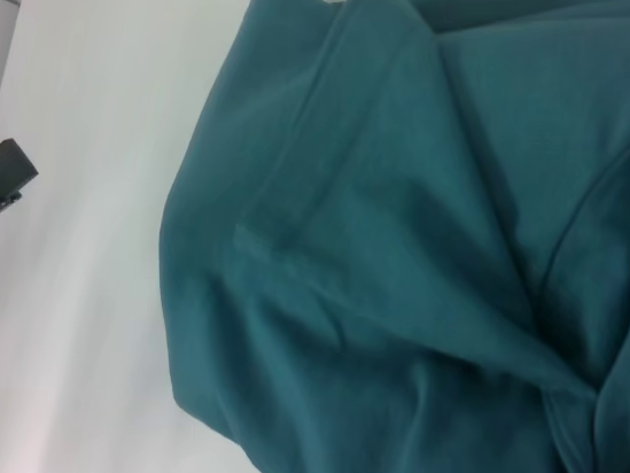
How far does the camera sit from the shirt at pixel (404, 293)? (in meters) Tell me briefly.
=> 0.232 metres, roughly.
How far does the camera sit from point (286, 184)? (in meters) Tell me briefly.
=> 0.261 metres, roughly.
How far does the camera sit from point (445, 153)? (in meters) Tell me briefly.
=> 0.233 metres, roughly.
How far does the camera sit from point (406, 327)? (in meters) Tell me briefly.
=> 0.232 metres, roughly.
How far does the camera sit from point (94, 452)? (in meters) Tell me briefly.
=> 0.433 metres, roughly.
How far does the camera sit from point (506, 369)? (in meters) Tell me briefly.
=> 0.215 metres, roughly.
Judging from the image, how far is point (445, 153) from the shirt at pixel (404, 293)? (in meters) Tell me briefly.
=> It's about 0.049 metres.
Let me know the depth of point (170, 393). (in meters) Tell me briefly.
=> 0.386 metres from the camera.
